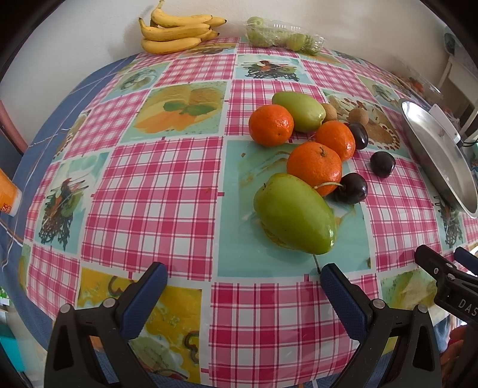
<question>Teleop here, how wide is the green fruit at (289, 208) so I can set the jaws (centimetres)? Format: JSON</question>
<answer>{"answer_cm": 3.4}</answer>
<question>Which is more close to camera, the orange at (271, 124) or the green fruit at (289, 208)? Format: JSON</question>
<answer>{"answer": "green fruit"}</answer>
